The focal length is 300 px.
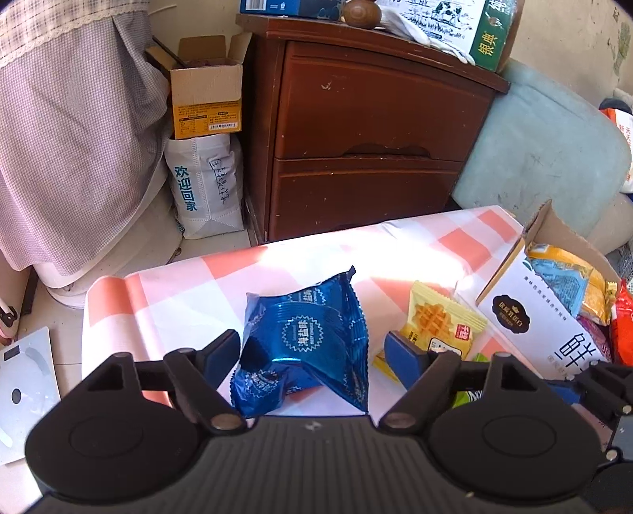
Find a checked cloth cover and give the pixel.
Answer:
(74,131)

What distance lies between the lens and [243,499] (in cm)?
3.7

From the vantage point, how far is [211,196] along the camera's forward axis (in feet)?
1.893

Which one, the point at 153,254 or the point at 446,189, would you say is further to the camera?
the point at 446,189

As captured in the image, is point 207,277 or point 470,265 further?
point 470,265

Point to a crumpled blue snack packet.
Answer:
(304, 339)

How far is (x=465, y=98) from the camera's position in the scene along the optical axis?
1.419 feet

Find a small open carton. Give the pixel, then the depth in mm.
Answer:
(206, 99), 411 mm

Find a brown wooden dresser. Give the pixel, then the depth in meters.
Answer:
(367, 131), 0.443 meters

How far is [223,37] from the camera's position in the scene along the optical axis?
537mm

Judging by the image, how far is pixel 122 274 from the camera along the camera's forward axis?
499mm

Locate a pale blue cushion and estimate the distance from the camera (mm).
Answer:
[541, 162], 405 mm

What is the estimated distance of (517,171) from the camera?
0.462 m

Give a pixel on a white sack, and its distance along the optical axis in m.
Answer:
(203, 185), 0.549 m

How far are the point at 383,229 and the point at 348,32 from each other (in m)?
0.265

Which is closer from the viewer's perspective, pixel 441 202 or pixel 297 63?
pixel 297 63

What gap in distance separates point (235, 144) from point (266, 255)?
396 millimetres

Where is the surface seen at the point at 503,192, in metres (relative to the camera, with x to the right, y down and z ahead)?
(0.397, -0.153, 0.510)

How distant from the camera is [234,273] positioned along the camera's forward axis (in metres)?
0.225

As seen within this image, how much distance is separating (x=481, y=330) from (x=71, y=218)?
0.546 m

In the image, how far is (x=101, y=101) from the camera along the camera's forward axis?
0.927 ft

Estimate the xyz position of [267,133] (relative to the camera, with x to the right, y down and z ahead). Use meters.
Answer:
(-0.069, -0.203, 0.414)

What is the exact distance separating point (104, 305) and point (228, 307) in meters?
0.097
